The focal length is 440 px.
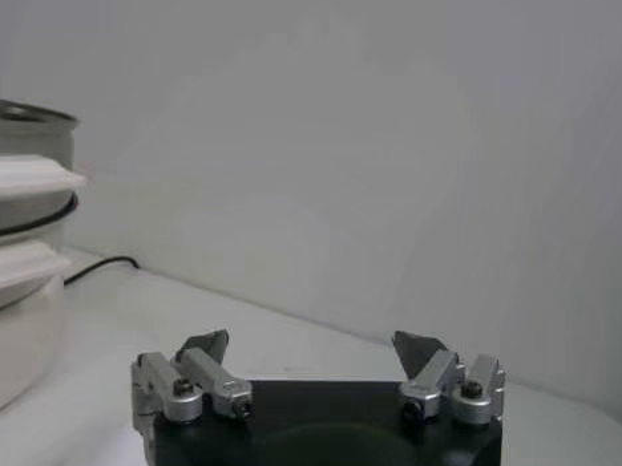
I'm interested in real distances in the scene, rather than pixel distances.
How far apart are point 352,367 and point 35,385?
12.33 inches

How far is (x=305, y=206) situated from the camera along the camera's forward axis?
55.2 cm

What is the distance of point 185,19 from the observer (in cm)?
54.7

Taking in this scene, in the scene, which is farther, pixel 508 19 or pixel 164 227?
pixel 164 227

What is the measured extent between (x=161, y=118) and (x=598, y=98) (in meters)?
0.509

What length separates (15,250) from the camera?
28.3cm

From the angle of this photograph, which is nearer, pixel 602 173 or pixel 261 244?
pixel 602 173

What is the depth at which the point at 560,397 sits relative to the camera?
0.513 meters

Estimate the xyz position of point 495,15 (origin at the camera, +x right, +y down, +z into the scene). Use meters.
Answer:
(0.189, -0.224, 0.455)

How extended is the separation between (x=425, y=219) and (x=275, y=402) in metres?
0.401

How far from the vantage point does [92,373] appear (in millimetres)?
387

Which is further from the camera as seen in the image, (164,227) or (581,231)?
(164,227)

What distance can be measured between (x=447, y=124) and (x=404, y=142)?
0.049 metres

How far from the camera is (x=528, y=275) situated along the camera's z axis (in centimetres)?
50.0

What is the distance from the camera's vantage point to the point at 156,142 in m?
0.591

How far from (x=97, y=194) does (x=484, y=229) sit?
535 millimetres

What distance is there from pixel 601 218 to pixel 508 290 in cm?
12.0

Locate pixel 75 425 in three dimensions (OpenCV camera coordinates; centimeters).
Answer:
(-18.2, 14.9, 32.4)

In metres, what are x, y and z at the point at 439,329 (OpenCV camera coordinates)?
(0.157, 0.119, 0.541)

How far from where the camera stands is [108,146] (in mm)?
614

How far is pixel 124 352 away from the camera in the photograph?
1.408 feet
